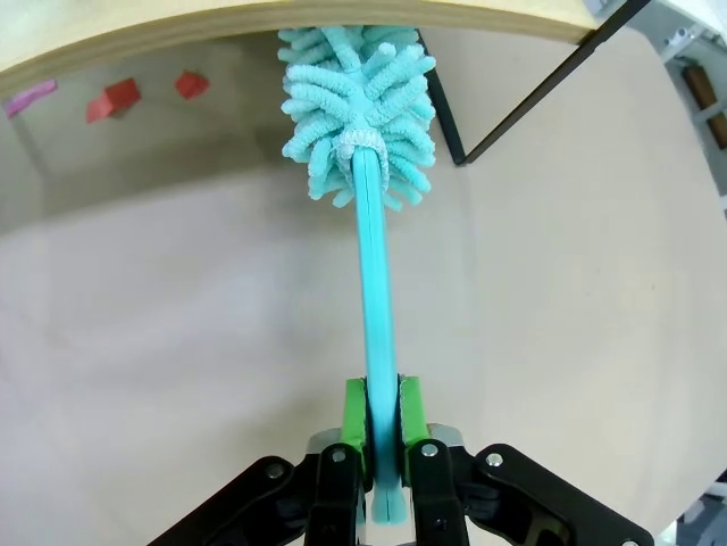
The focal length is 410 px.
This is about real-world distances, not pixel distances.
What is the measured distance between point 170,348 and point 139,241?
0.07 meters

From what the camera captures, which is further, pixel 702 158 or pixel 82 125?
pixel 702 158

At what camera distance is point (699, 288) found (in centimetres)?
36.7

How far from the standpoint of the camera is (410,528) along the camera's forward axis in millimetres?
247

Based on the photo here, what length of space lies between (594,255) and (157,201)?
1.124ft

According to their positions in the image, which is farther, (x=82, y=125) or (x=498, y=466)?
(x=82, y=125)

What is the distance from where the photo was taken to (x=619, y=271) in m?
0.33

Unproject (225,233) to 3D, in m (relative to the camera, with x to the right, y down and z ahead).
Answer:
(-0.089, -0.029, 0.245)

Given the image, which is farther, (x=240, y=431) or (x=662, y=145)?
(x=662, y=145)

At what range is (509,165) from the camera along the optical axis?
0.31m

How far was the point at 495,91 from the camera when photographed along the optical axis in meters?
0.32

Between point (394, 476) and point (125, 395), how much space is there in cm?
17.9

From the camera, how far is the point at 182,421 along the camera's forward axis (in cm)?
22.1

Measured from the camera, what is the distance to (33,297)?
204 mm

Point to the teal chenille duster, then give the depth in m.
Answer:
(358, 107), 0.142 m

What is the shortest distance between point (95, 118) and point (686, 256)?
57.4 cm

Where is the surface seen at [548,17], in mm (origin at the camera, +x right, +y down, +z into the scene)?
(72, -105, 131)

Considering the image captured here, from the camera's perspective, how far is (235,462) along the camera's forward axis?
0.23 m
